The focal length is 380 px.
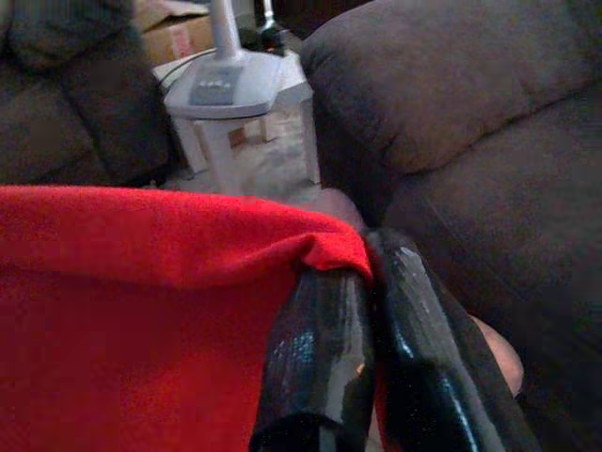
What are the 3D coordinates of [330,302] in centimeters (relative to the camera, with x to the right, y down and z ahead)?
(0.4, 1.4, 6.3)

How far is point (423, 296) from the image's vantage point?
2.55 inches

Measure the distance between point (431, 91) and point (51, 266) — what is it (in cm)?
47.8

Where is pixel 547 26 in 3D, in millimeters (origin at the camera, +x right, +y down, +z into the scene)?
(371, -293, 584)

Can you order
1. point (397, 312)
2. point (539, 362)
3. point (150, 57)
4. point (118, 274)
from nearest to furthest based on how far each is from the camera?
point (397, 312)
point (118, 274)
point (539, 362)
point (150, 57)

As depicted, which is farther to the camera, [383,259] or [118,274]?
[118,274]

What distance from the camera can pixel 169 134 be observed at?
107.5cm

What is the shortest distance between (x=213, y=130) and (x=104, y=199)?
78.0 cm

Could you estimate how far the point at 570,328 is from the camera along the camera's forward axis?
0.413m

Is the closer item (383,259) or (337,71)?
(383,259)

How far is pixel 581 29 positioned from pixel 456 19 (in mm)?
246

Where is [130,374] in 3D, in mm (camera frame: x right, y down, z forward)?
(-58, 52, 126)

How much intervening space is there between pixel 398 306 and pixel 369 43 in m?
0.500

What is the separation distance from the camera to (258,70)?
0.843 metres

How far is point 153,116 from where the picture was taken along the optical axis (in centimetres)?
100.5

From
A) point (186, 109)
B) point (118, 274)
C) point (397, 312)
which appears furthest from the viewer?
point (186, 109)

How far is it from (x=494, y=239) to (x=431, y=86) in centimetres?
20.6

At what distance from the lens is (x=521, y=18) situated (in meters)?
0.569

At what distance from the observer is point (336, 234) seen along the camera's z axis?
0.256ft

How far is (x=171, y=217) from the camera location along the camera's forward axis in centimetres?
8.4

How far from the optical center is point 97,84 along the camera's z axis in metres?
0.884

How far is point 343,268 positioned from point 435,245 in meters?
0.476

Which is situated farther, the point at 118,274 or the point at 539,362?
the point at 539,362
